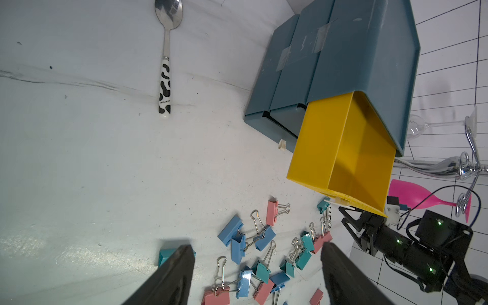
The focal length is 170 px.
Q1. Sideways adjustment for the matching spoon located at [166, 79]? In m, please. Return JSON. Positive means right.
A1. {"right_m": -0.128}

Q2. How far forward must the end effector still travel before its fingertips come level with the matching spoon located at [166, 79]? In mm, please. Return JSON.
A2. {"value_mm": 211}

